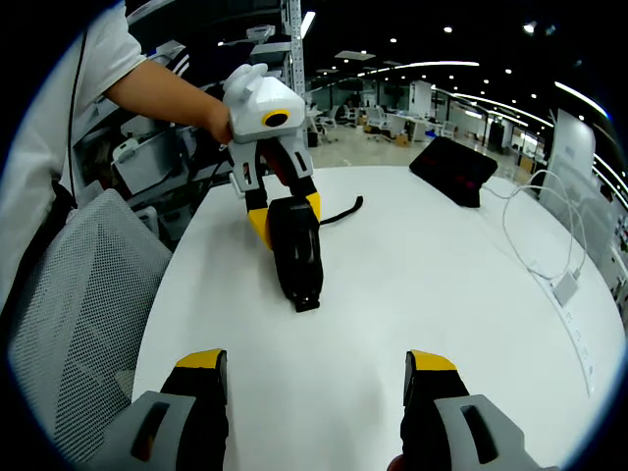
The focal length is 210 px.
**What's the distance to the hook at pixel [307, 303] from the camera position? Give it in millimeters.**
201 millimeters

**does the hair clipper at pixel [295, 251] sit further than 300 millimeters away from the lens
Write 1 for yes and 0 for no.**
0

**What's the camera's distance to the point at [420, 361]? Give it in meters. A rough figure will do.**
0.08 meters

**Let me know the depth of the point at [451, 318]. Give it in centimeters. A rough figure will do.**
18 centimeters

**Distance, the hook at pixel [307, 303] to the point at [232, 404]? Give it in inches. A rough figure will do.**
5 inches

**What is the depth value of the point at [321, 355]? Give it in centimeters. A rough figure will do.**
17 centimeters

